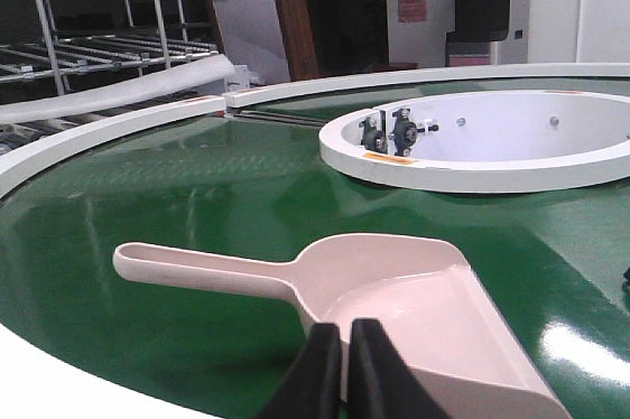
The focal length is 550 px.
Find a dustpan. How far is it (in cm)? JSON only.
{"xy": [392, 312], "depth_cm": 45.3}
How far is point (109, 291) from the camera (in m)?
0.536
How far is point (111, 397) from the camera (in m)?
0.326
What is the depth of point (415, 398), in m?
0.085
